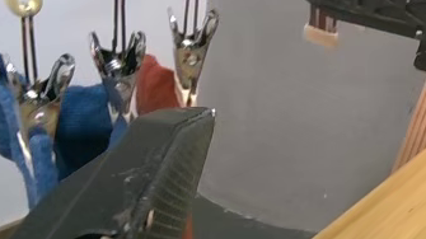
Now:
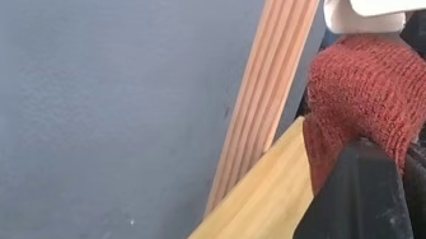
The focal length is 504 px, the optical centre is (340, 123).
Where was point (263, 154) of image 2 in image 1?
out of view
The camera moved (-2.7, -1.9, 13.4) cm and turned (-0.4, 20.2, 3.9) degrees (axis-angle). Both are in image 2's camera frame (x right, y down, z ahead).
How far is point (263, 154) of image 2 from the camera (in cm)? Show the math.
Match in image 1: out of view, so can't triangulate
Depth by eye ≈ 56.2 cm
